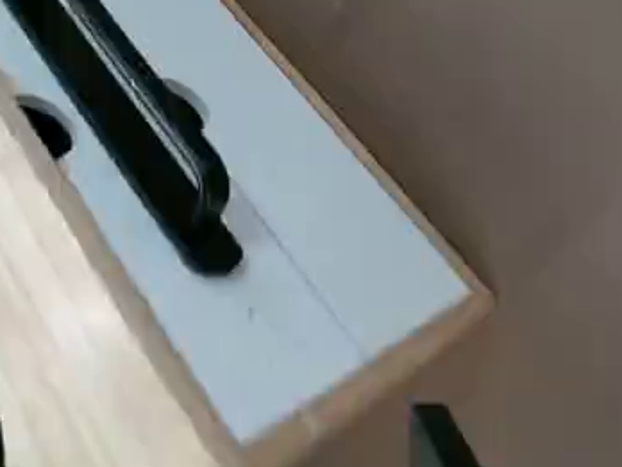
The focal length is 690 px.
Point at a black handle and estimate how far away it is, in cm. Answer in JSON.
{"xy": [147, 127], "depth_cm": 30.4}
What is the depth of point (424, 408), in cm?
13.3
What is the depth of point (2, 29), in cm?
33.6
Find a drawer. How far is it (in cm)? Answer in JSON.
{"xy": [159, 387], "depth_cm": 24.6}
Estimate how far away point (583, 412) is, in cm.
35.3
